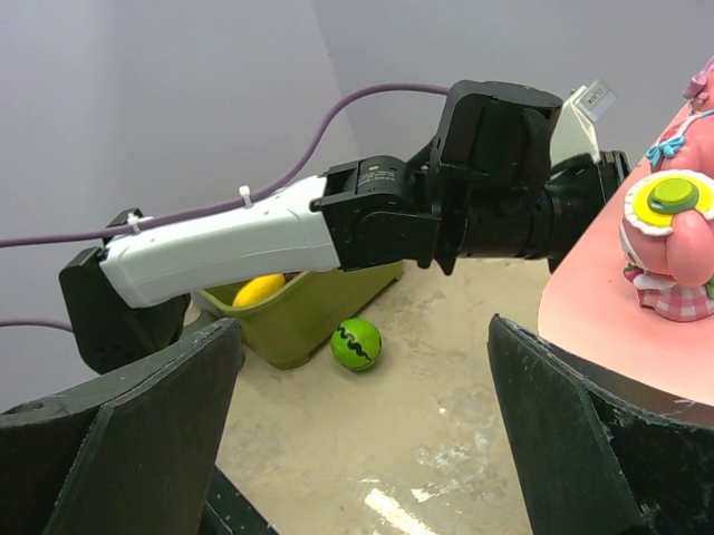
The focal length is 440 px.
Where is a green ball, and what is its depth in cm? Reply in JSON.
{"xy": [355, 342], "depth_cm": 67.6}
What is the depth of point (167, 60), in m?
0.762
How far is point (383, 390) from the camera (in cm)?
67.2
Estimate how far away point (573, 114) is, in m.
0.333
